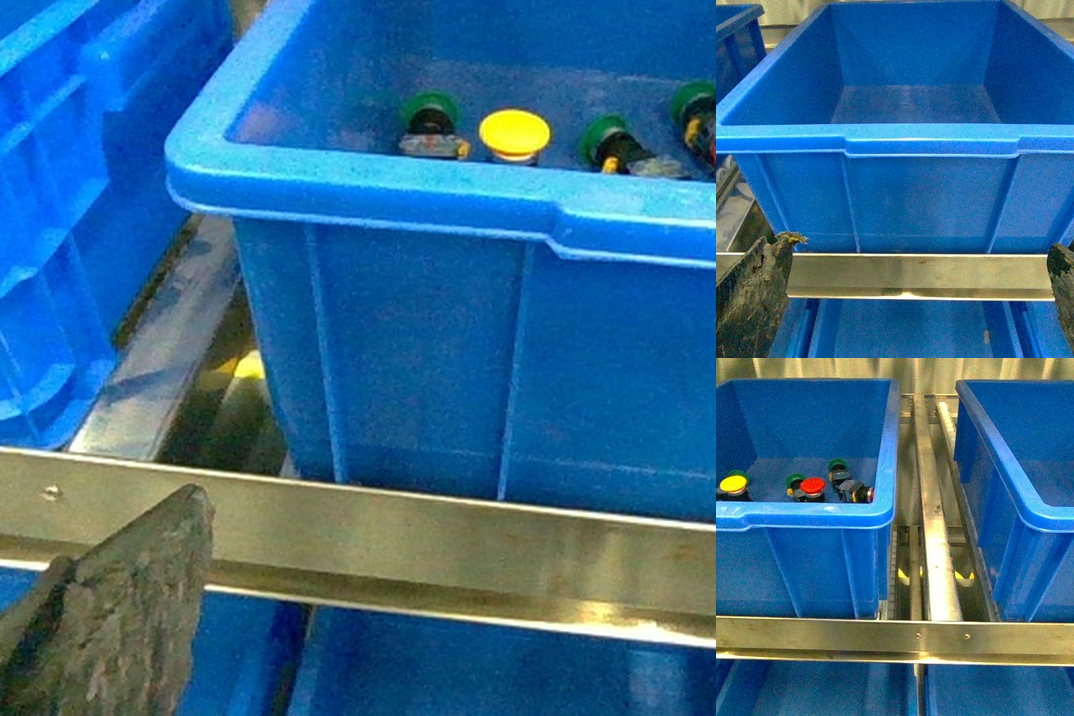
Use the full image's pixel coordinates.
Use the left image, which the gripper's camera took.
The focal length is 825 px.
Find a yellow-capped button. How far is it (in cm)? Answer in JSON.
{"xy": [511, 132], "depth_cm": 52.6}
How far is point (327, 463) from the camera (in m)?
0.336
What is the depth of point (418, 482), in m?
0.338
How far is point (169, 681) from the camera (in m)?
0.091
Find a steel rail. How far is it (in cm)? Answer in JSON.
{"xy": [495, 554], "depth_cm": 31.6}
